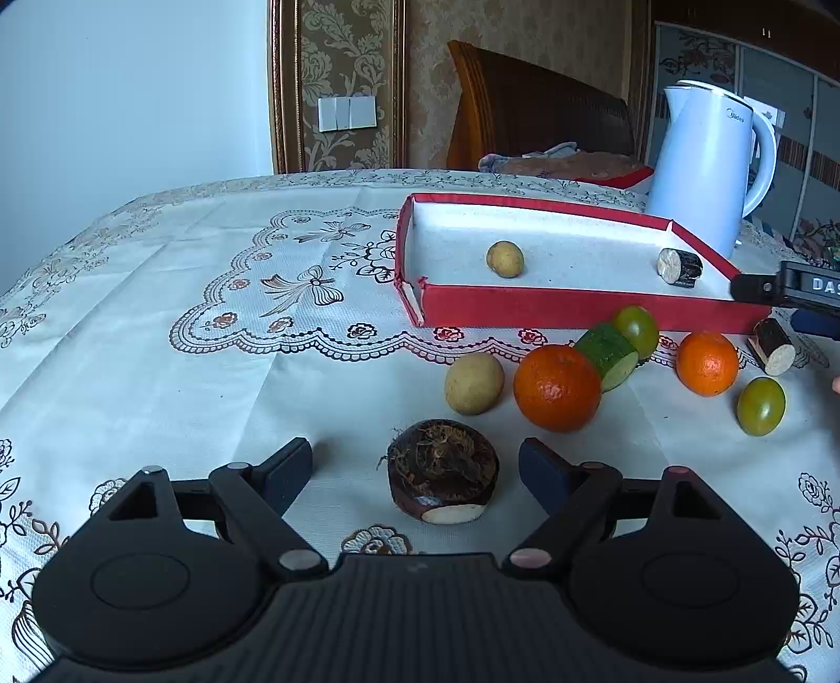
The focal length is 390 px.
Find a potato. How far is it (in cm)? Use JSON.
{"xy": [473, 382], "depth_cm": 17.7}
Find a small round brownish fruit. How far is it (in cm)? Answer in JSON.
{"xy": [441, 465], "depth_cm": 13.4}
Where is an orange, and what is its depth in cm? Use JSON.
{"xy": [555, 380], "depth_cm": 16.6}
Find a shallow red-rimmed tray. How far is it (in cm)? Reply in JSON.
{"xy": [590, 259], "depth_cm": 33.7}
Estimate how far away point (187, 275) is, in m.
0.303
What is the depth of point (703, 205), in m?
0.383
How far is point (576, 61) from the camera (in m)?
1.515
